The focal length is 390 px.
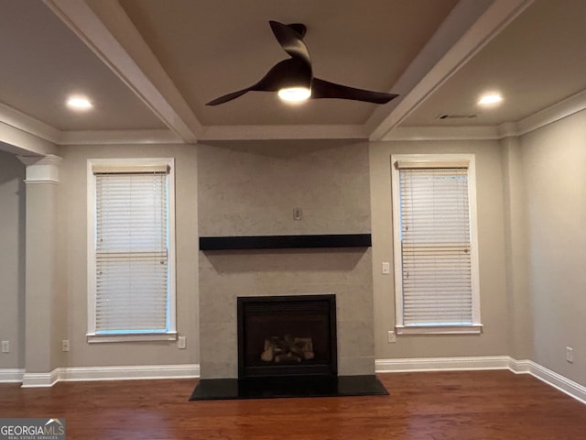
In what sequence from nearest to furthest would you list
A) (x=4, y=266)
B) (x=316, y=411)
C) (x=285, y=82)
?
(x=285, y=82), (x=316, y=411), (x=4, y=266)

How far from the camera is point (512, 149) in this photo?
13.3ft

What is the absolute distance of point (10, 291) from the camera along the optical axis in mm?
3994

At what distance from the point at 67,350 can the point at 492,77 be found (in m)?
4.61

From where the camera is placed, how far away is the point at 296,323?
4121mm

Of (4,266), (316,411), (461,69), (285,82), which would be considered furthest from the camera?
(4,266)

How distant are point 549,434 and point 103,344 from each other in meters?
4.05

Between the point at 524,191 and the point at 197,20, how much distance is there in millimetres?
3591

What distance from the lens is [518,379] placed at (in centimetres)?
382

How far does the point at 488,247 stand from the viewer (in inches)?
163

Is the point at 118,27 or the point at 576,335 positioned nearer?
the point at 118,27

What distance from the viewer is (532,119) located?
12.3ft

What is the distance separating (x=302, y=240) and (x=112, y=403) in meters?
2.29

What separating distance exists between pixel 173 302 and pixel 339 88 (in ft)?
9.60

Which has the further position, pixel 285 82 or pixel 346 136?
pixel 346 136

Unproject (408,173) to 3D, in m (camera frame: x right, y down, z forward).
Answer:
(1.24, -0.50, 4.16)

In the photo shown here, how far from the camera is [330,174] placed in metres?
4.09

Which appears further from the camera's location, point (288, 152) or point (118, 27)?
point (288, 152)

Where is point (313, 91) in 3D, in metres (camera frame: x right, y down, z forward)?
(0.11, -0.70, 2.11)

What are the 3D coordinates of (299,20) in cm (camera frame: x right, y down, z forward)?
(4, -105, 205)

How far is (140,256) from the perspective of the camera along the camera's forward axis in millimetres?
4066

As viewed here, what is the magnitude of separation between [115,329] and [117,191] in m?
1.45

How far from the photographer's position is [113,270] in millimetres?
4062
